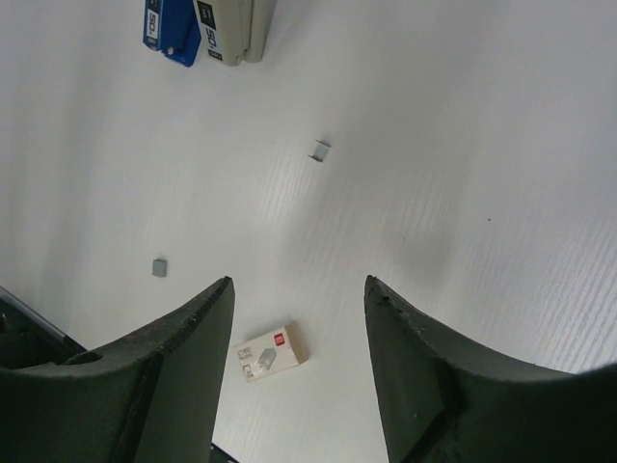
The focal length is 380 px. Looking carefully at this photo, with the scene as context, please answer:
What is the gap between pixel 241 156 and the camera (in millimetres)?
309

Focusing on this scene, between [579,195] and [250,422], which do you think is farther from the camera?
[250,422]

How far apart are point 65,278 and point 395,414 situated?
1.458 feet

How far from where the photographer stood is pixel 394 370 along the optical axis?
3.99 inches

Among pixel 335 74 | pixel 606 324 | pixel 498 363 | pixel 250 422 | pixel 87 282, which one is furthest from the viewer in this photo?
pixel 87 282

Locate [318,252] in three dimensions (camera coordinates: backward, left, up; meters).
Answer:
(-0.281, -0.008, -0.013)

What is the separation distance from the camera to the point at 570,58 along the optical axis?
0.21 meters

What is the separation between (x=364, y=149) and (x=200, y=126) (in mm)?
152

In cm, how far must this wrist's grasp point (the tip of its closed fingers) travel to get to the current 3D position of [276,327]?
16.3

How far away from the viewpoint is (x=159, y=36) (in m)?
0.30

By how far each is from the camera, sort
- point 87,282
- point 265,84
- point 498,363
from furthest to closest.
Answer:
point 87,282
point 265,84
point 498,363

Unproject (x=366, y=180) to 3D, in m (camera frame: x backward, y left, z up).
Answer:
(-0.262, -0.040, 0.037)

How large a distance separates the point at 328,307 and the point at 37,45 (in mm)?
452

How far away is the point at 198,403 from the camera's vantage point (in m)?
0.10

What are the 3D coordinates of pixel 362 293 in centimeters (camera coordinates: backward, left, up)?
(-26.7, -3.9, -4.2)

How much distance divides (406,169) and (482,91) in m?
0.06

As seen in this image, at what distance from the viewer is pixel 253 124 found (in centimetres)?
30.2

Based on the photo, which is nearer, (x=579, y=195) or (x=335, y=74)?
(x=579, y=195)

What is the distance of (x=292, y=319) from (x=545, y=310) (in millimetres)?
170

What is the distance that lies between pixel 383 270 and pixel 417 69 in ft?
0.44

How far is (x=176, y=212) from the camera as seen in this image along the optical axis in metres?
0.34

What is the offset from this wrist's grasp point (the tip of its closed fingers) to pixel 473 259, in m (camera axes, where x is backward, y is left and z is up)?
(-0.084, -0.106, 0.005)

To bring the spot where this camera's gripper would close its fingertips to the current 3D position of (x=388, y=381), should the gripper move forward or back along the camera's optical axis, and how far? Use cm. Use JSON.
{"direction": "back", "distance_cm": 4.2}

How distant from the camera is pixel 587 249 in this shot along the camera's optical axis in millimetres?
207

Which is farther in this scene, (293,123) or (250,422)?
(250,422)

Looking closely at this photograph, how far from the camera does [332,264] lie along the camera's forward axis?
277 millimetres

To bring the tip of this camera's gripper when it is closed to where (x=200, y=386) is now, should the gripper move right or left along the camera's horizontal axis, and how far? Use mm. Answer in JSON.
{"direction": "left", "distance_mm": 25}
